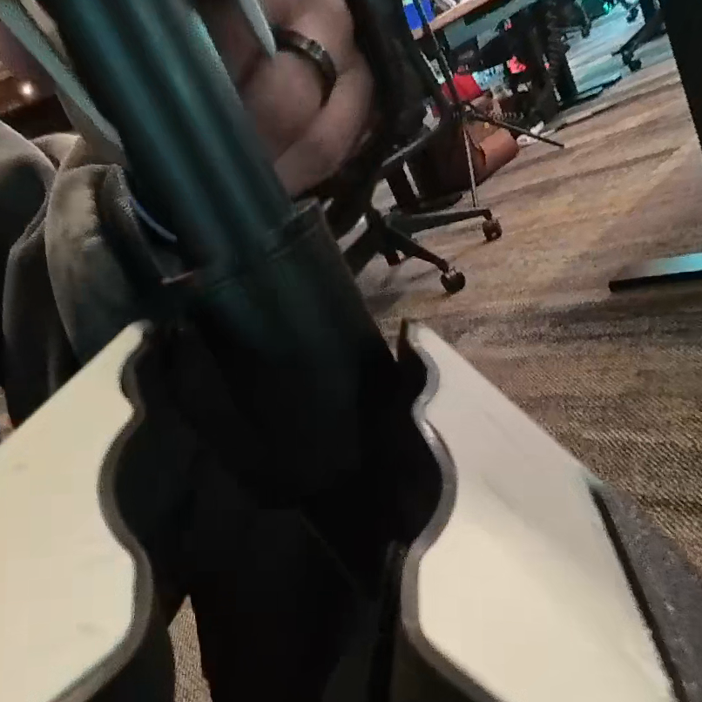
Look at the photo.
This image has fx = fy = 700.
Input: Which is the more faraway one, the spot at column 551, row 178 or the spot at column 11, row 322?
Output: the spot at column 551, row 178
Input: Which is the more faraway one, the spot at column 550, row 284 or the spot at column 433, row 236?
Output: the spot at column 433, row 236
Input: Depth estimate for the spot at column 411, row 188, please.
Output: 3.45 m
